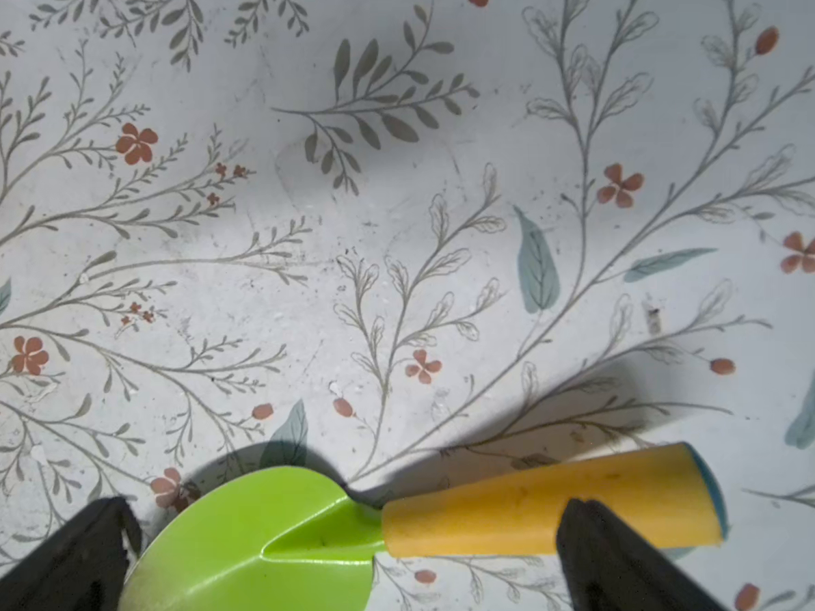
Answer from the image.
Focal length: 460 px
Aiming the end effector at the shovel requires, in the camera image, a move down.
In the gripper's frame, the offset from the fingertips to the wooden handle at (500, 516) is 4.8 centimeters right, 4.7 centimeters down and 3.6 centimeters forward.
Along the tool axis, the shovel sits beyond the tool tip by 4.9 centimeters.
